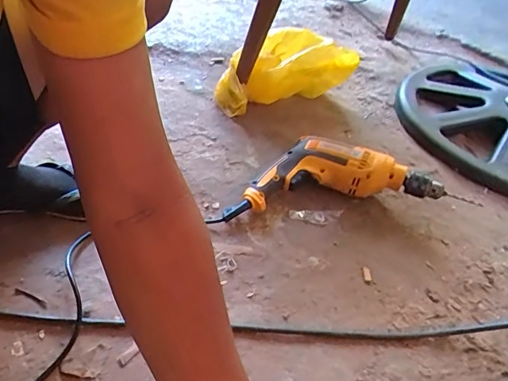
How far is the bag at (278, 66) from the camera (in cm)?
97.7
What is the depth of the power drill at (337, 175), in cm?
76.0
